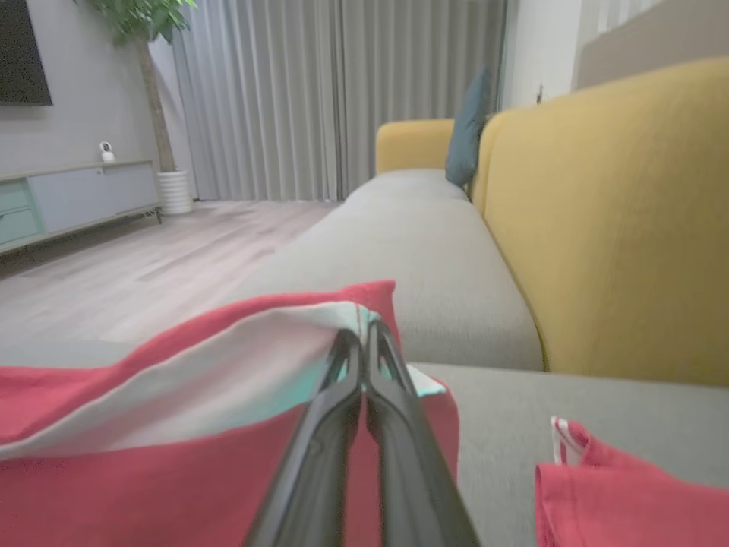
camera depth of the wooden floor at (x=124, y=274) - 1878 millimeters.
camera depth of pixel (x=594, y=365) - 479 millimeters.
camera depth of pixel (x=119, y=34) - 2882 millimeters.
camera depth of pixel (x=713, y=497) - 185 millimeters.
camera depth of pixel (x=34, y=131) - 2343 millimeters.
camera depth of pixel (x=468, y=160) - 1675 millimeters.
